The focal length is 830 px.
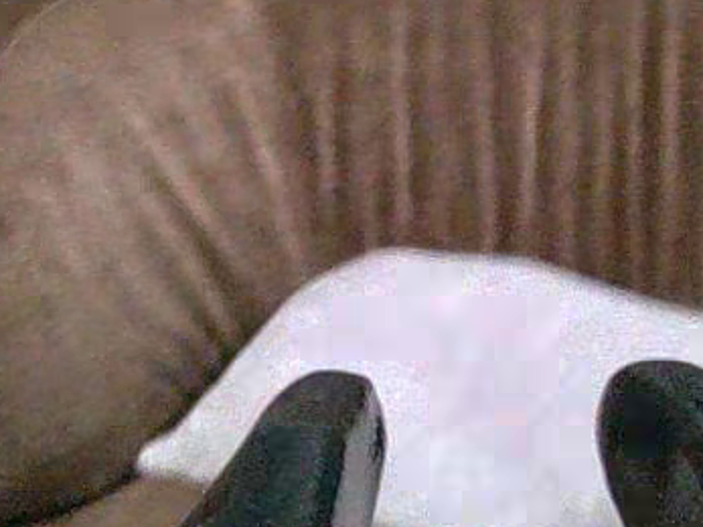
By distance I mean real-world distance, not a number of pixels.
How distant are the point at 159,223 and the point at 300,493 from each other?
536 millimetres

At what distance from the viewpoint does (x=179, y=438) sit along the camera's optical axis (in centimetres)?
47.5

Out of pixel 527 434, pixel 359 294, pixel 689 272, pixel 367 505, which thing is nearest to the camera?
pixel 367 505

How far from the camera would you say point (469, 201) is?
2.104ft

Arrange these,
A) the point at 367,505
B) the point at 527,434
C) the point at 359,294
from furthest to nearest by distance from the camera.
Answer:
the point at 359,294, the point at 527,434, the point at 367,505

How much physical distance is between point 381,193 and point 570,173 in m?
0.144

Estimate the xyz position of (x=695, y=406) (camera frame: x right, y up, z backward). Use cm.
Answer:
(3.4, -1.4, -7.8)

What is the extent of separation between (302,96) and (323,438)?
572 mm

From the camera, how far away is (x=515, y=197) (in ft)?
2.087

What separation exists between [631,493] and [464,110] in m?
0.558

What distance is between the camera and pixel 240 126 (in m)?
0.620

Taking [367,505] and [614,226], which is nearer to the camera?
[367,505]

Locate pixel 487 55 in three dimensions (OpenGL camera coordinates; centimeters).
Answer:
(10.2, 15.4, -62.4)

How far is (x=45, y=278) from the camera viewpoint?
0.533 m

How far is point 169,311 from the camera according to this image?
600 millimetres

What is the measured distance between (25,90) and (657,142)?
43.0 cm

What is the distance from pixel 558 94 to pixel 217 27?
0.251m

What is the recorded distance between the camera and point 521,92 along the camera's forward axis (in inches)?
24.52

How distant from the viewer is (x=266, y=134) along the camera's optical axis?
62.8 centimetres

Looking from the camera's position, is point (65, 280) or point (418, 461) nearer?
point (418, 461)

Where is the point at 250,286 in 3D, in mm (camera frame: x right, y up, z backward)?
(-75, -19, -641)

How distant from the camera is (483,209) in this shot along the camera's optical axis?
2.104ft

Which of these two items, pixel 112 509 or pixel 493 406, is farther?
pixel 112 509
